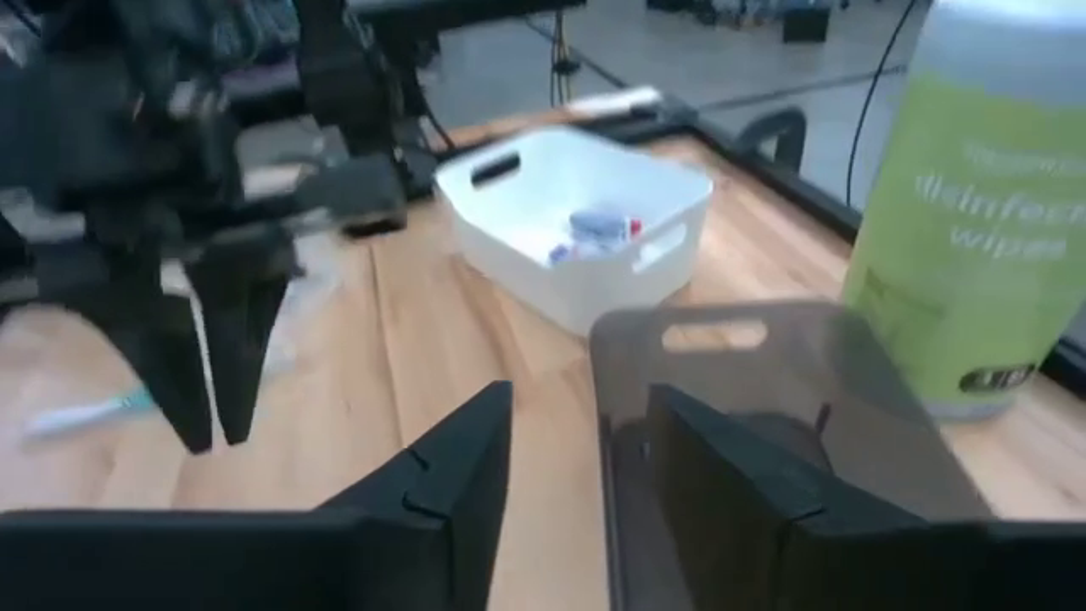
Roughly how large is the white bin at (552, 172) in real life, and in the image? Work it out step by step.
Actual size ≈ 21.1 cm
Edge pixels: (439, 186), (690, 269)
Size in the image = sqrt((690 - 439)^2 + (269 - 186)^2) = 264 px
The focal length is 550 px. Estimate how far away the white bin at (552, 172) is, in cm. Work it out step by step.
Distance from the camera = focal length * actual size / size in the image = 550 * 21.1 / 264 = 44.0 cm
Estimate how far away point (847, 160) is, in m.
2.38
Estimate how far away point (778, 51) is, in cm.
361.0
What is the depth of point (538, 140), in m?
0.51
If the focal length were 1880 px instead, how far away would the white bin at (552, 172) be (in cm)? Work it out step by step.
Distance from the camera = focal length * actual size / size in the image = 1880 * 21.1 / 264 = 150.3 cm
